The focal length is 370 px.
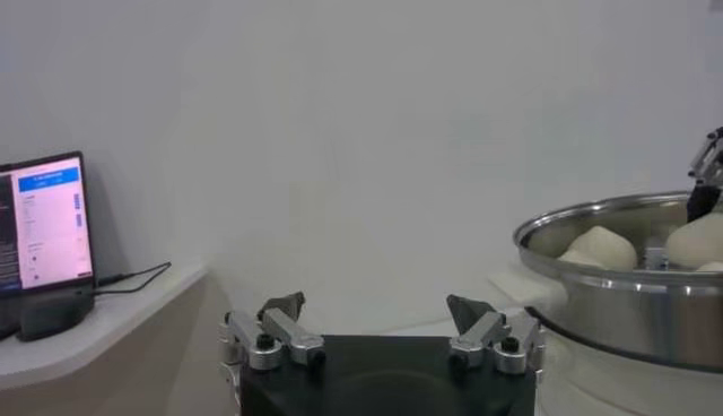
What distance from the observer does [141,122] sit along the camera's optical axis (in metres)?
0.685

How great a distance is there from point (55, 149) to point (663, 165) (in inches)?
44.29

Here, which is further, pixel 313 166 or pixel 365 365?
pixel 313 166

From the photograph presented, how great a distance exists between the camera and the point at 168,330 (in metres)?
0.738

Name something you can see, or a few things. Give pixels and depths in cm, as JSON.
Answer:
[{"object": "side desk", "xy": [102, 322], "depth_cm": 48.4}, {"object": "laptop screen", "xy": [45, 226], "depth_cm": 67.5}]

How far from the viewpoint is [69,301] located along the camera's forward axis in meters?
0.512

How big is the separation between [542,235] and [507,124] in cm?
27.6

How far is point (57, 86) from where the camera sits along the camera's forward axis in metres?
0.682

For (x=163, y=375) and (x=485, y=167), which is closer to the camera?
(x=485, y=167)

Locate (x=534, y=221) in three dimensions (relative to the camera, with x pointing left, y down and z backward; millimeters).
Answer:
(-220, 15, -474)

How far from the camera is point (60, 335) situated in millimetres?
468

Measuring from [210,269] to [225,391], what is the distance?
258 millimetres

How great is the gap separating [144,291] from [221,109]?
33.9 centimetres

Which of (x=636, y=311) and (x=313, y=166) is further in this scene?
(x=313, y=166)

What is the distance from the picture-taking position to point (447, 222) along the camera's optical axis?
2.274ft

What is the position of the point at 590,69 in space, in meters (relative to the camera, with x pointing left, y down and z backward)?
(-0.398, -0.245, -0.645)

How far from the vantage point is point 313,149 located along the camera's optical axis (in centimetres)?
68.1

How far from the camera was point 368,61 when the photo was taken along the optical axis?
658 millimetres
